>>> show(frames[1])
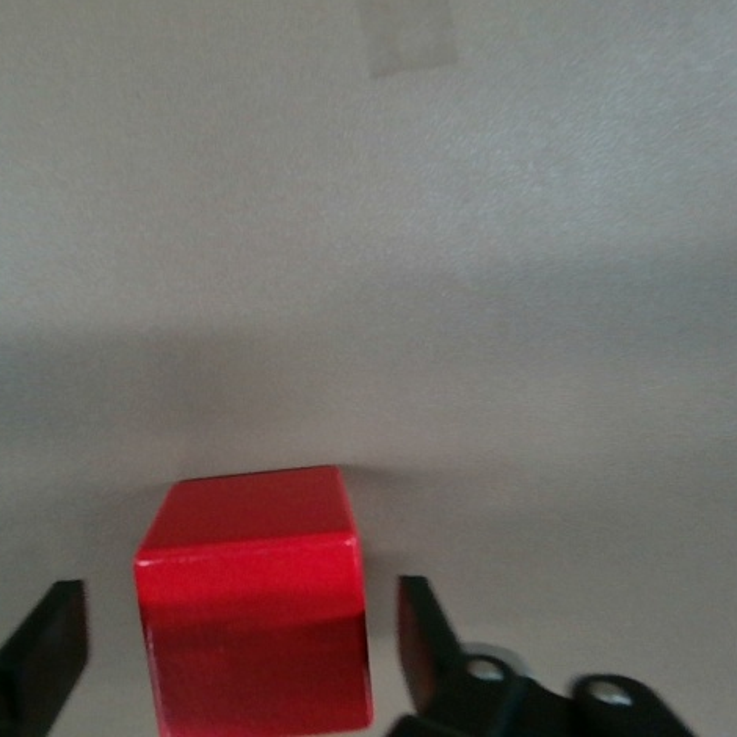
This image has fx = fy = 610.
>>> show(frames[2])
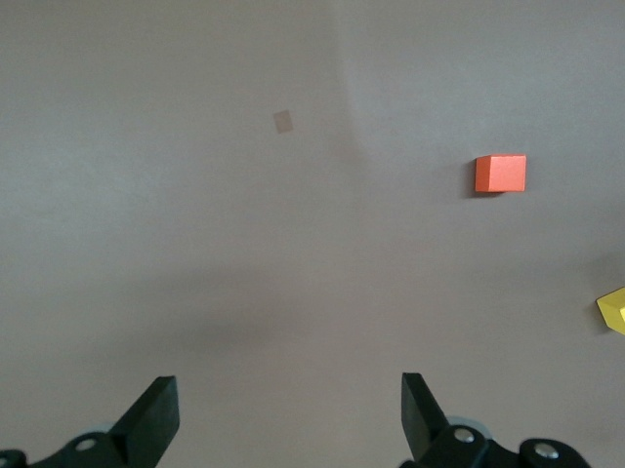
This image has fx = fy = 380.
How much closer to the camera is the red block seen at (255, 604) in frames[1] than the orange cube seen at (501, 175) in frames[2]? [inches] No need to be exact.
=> 15 inches.
